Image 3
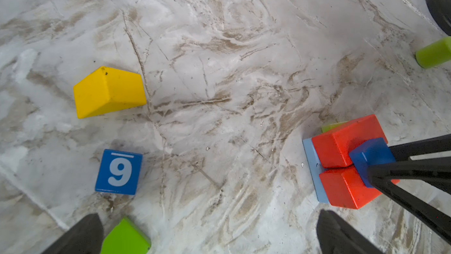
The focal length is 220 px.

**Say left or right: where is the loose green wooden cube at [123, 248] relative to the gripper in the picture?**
left

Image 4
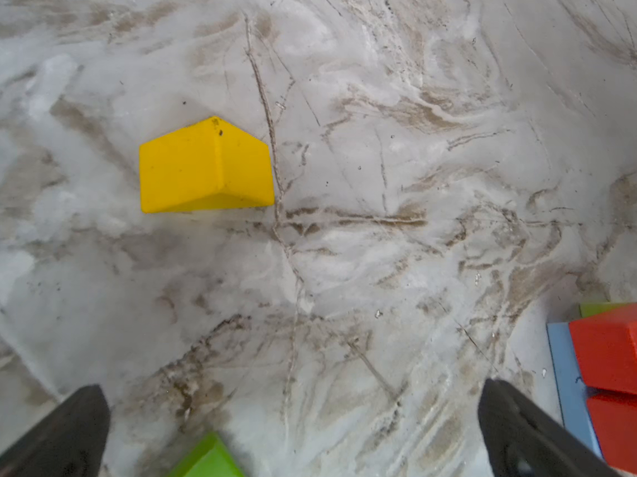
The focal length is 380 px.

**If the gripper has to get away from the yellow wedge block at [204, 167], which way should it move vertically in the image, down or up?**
down

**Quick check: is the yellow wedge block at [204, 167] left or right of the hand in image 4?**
left

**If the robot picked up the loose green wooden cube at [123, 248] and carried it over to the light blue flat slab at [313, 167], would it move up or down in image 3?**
up

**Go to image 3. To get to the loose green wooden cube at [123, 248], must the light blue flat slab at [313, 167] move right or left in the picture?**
left

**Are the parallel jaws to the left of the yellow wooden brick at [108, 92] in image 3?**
nope

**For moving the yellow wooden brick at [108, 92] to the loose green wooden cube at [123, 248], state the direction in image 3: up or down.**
down

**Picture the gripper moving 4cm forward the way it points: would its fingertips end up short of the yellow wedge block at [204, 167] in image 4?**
yep

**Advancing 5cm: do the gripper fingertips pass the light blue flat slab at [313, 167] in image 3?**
nope

